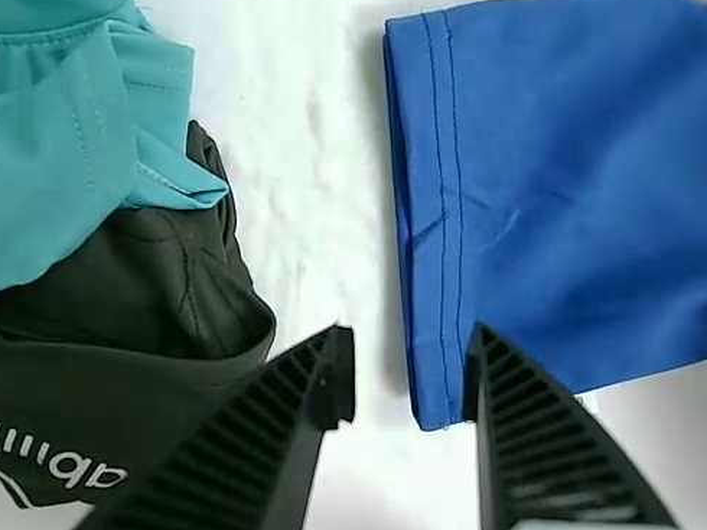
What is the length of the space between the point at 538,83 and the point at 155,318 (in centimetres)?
16.1

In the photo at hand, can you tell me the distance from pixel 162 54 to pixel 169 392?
0.374ft

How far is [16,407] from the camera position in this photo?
0.23 metres

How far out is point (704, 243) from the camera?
0.24 metres

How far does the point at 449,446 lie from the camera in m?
0.27

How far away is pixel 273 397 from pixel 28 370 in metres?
0.14

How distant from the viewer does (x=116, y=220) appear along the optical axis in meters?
0.22

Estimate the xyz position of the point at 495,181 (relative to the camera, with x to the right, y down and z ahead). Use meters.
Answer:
(0.054, -0.032, 0.243)

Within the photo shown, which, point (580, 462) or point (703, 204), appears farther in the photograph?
point (703, 204)

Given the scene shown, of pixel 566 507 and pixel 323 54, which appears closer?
pixel 566 507

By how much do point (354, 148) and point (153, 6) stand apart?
8.9cm

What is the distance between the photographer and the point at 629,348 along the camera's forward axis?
0.24 m

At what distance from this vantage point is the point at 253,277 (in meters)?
0.27

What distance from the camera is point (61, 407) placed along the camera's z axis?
23.0 cm

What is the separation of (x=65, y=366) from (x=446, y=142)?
0.15 m

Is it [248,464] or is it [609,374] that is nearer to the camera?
[248,464]

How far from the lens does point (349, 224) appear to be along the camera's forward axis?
25.6 cm

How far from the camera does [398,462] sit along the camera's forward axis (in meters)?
0.28

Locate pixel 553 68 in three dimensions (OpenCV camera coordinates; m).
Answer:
(0.072, -0.071, 0.233)

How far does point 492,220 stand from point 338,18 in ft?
0.31

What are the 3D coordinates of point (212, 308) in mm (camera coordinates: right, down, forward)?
(-49, 15, 232)
